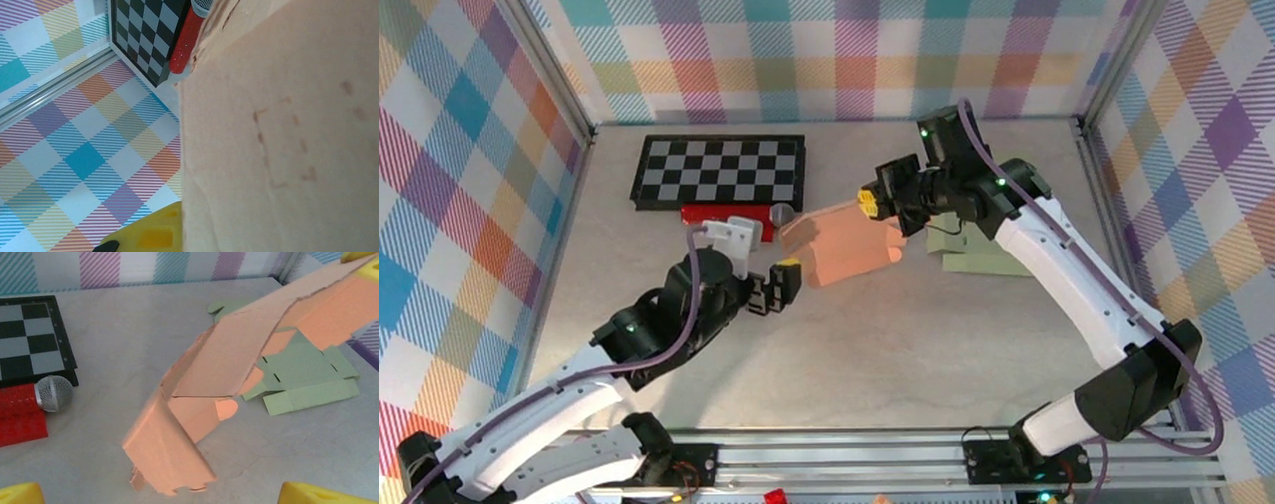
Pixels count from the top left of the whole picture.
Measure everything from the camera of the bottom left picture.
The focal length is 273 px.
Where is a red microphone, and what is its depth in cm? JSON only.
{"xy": [10, 405], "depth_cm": 33.8}
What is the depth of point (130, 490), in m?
0.336
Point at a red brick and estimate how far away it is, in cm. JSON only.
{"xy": [18, 429], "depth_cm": 33.6}
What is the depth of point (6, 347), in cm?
38.7
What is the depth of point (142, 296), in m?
0.600
